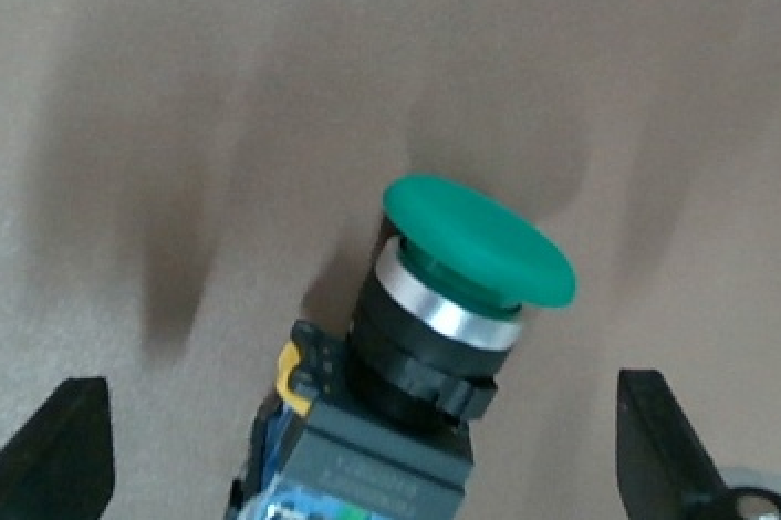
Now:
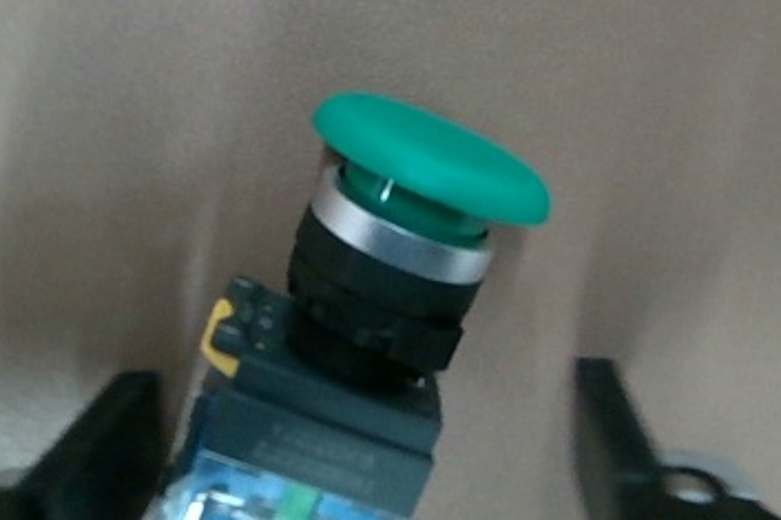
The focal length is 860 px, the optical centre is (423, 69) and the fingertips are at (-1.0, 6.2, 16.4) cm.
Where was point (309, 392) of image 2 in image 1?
[367, 432]
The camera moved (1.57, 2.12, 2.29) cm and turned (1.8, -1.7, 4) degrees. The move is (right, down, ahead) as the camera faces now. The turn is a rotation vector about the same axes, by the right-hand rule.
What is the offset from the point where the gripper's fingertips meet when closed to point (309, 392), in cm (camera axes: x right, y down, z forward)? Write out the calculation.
In image 1: (367, 432)
Lens distortion: small
With the camera's turn undone = (367, 432) rotated by (-1.8, 1.7, -4) degrees = (419, 466)
Disparity in x = 419 - 309 = 110 px
Pixels from centre = 419 - 423 = -4 px
Depth = (focal length · move right - pixels from centre · move ahead) / disparity = (860 · 1.57 - (-4) · 2.29) / 110 = (1350.2 - (-9.16)) / 110 = 1359.36 / 110 = 12.4 cm
Right of the camera = (x - centre x) · depth / focal length = (309 - 423) · 12.4 / 860 = -1.6 cm
Down from the camera = (y - centre y) · depth / focal length = (392 - 69) · 12.4 / 860 = 4.7 cm
Offset = (right, down, depth) - fingertips = (-1.6, 4.7, 12.4) - (-1.0, 6.2, 16.4) = (-0.6, -1.5, -4.0) cm
Between the fingers? no
